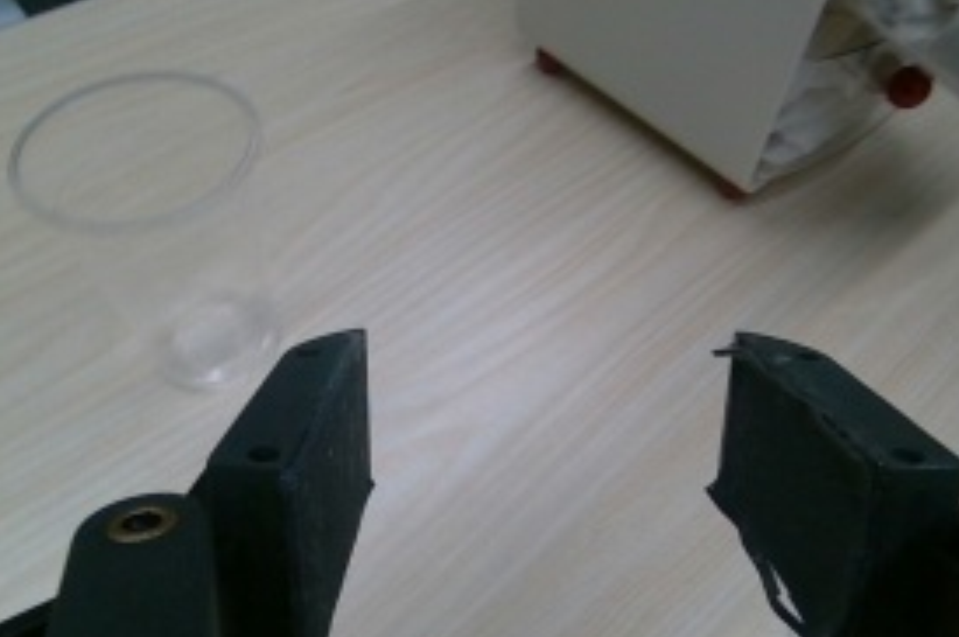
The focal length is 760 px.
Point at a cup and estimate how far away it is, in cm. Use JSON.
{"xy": [138, 152], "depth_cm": 24.1}
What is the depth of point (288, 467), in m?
0.07
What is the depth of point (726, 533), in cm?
25.3
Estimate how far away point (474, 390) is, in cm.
28.4
